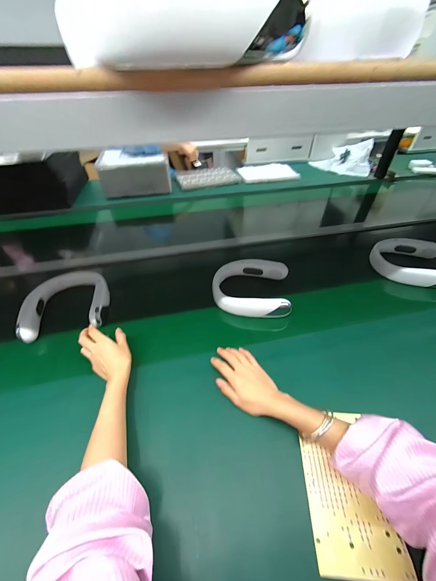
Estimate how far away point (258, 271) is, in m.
0.61
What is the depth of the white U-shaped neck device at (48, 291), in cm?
60.6
